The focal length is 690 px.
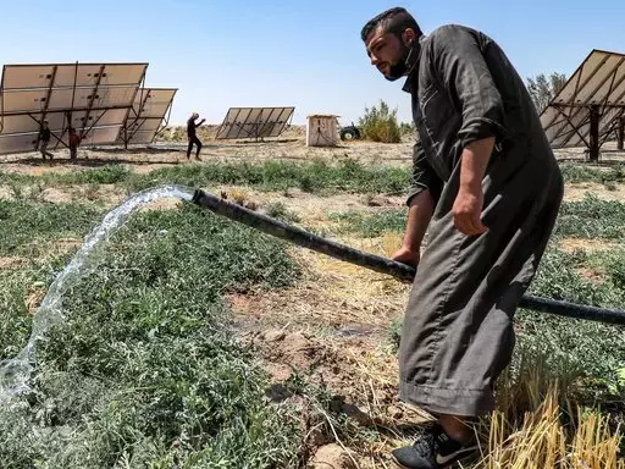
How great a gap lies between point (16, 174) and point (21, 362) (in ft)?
41.0

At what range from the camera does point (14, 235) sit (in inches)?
269

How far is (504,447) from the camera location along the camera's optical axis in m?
2.32

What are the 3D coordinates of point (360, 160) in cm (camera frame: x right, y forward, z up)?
(138, 1972, 212)

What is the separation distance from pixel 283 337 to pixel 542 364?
4.24ft

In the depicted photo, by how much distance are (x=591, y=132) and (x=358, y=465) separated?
17.3 m

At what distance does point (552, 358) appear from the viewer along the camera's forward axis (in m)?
2.83

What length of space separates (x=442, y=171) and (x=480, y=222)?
358mm

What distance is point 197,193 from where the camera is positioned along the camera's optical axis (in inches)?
111

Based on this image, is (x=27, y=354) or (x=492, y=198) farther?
(x=27, y=354)

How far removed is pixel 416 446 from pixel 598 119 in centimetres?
1735

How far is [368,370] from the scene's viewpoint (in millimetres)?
3253

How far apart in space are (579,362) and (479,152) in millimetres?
1222

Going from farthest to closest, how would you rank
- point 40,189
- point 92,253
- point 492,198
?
1. point 40,189
2. point 92,253
3. point 492,198

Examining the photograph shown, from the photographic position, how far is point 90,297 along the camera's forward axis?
151 inches

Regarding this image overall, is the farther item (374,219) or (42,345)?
(374,219)

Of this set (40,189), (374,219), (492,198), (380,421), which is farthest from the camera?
(40,189)

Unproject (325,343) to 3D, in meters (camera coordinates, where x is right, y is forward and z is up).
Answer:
(0.06, 3.48, -0.55)

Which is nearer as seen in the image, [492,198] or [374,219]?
[492,198]

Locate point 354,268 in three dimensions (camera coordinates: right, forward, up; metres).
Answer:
(0.35, 5.75, -0.28)

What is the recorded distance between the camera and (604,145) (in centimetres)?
2817

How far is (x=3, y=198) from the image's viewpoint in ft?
32.2

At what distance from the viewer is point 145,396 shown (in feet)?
8.54
